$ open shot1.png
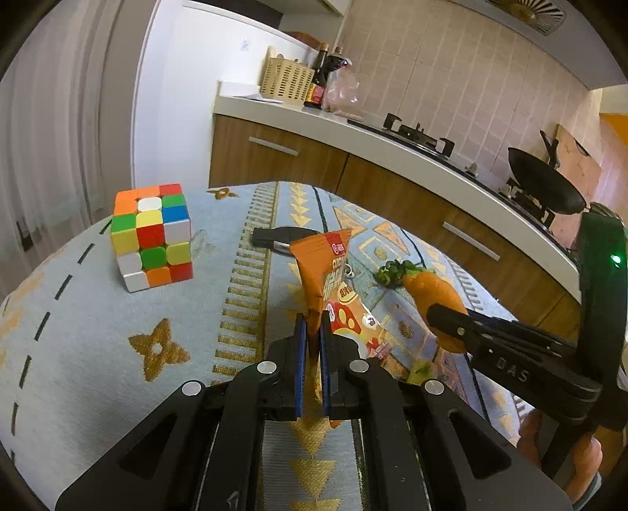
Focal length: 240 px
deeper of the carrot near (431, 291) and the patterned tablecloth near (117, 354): The carrot
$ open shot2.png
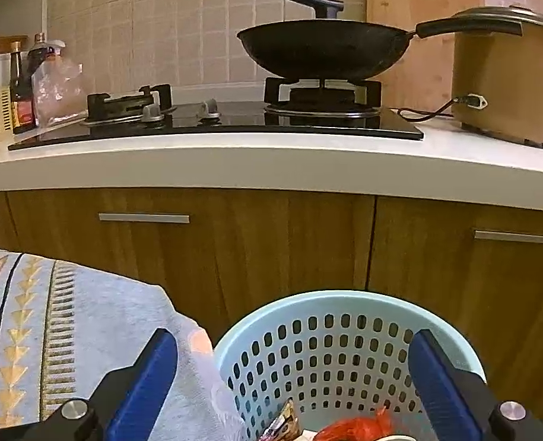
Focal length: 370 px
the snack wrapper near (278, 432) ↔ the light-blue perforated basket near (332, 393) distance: 96 millimeters
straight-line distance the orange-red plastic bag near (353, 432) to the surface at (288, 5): 942 millimeters
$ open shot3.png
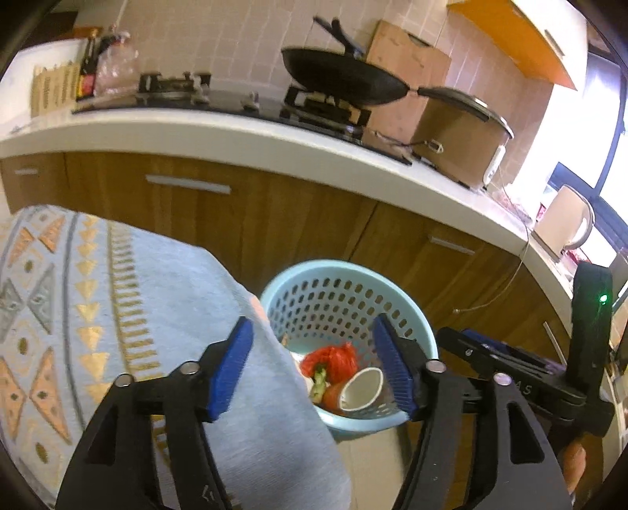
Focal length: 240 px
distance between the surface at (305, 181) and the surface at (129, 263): 256 millimeters
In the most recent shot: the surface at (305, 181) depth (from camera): 337 millimeters
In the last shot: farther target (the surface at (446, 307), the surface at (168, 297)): The surface at (446, 307)
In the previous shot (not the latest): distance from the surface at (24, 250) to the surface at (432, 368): 683 millimeters
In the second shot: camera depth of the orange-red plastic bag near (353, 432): 404 millimeters
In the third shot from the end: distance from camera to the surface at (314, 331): 104 millimeters
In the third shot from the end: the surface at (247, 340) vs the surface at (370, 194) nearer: The surface at (247, 340)
